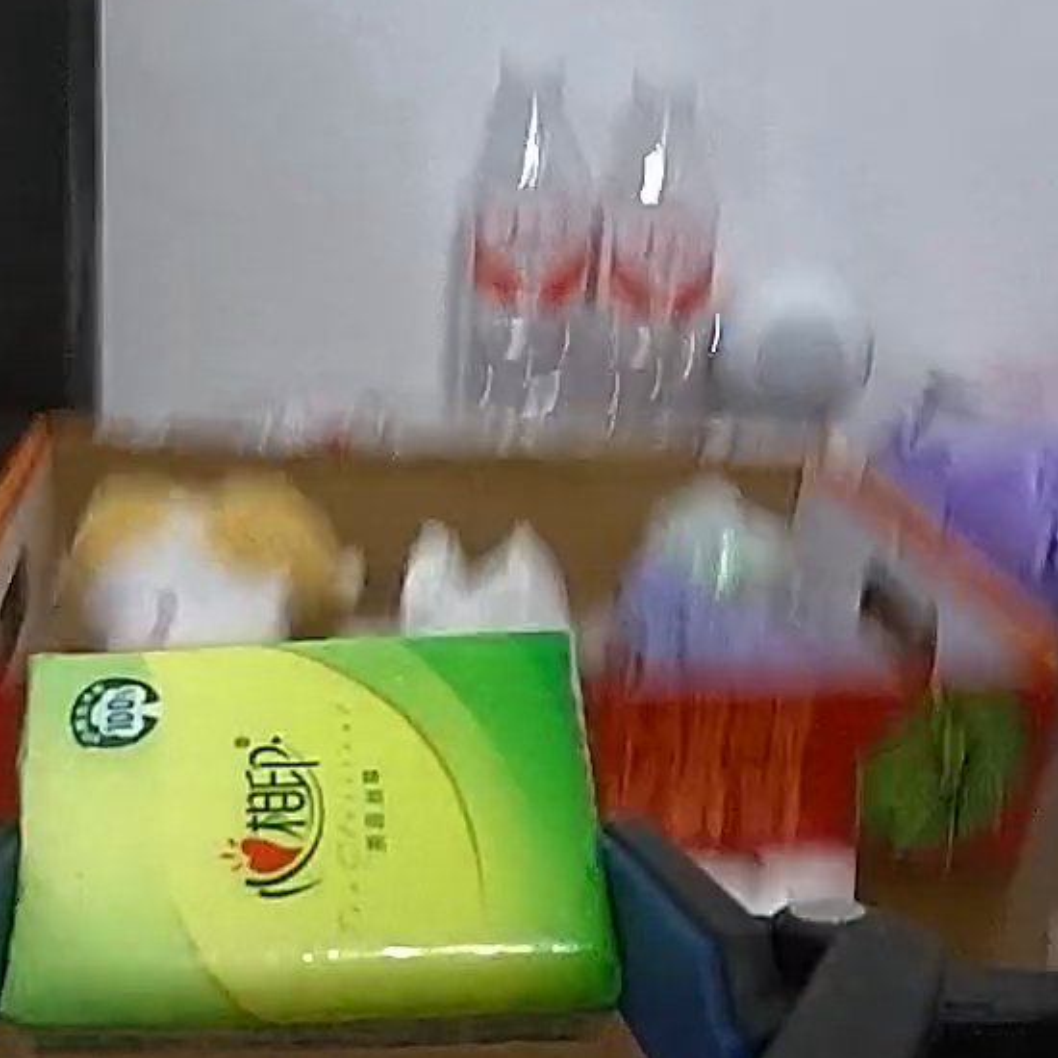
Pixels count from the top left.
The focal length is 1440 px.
| the green tissue pack span across | 6 cm |
| measured depth of the green tissue pack | 14 cm |
| the yellow-white plush toy z-depth | 51 cm |
| the yellow-white plush toy located at column 210, row 545 distance from the orange cardboard box located at column 787, row 766 | 22 cm |
| the orange cardboard box distance to camera | 38 cm |
